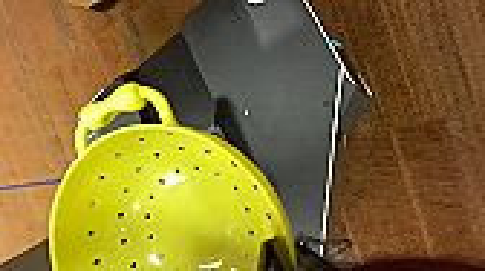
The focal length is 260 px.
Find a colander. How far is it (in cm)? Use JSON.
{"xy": [168, 206], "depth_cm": 16.2}
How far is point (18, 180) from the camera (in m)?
1.376
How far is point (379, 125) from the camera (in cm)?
68.7
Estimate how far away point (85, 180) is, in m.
0.141
